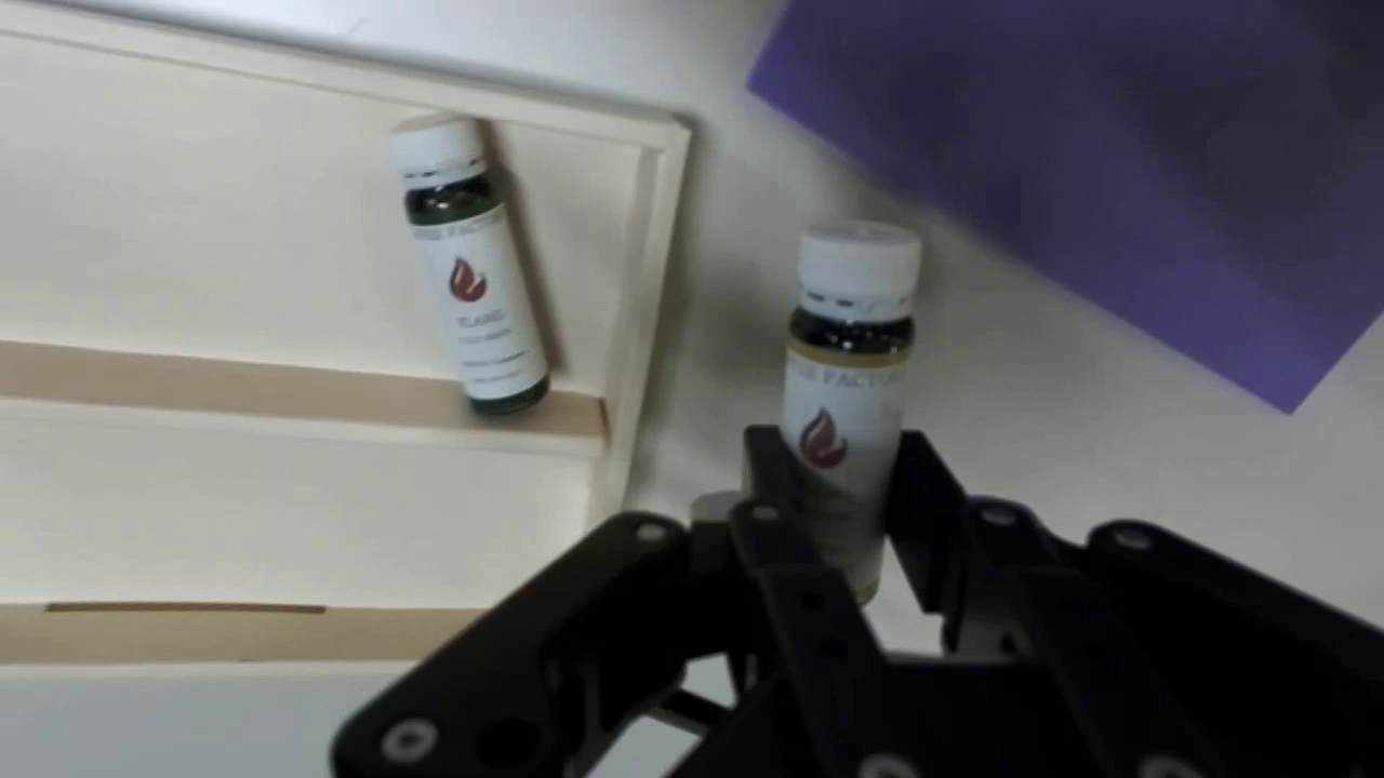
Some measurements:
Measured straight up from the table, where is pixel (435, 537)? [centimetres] 0.0
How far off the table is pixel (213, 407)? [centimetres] 1.9
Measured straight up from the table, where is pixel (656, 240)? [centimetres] 2.5
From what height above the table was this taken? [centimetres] 22.5
